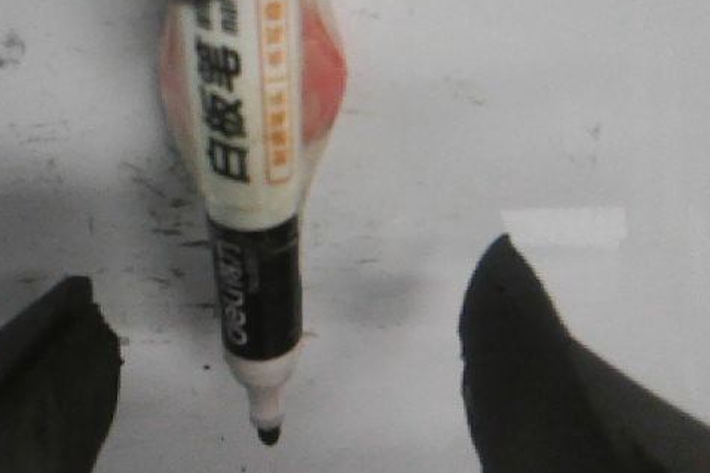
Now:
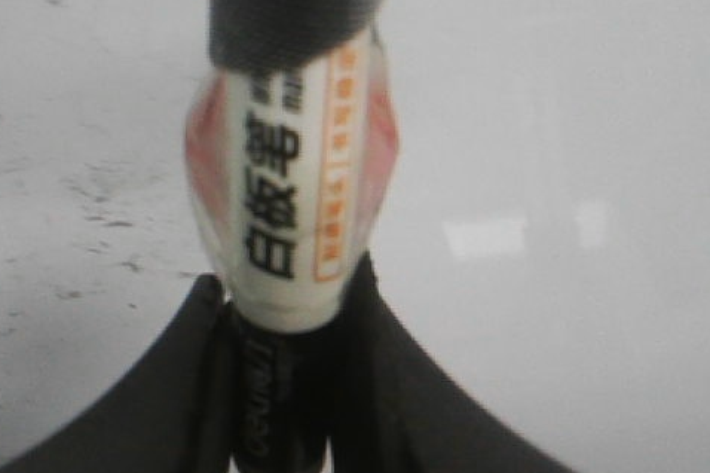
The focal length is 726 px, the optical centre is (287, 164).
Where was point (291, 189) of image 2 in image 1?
moved
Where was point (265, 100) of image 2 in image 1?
moved
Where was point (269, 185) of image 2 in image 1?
moved
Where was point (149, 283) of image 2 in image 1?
hidden
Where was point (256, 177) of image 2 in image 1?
moved
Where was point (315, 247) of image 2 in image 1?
moved
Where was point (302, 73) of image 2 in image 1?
moved
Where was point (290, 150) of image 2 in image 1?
moved
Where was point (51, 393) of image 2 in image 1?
hidden
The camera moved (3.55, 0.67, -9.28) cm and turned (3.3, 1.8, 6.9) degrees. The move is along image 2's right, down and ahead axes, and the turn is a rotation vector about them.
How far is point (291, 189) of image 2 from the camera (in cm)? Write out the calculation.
In image 1: it moved, so can't triangulate
Depth by eye ≈ 8.7 cm
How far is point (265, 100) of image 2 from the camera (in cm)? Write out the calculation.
In image 1: it moved, so can't triangulate
Depth by eye ≈ 8.2 cm
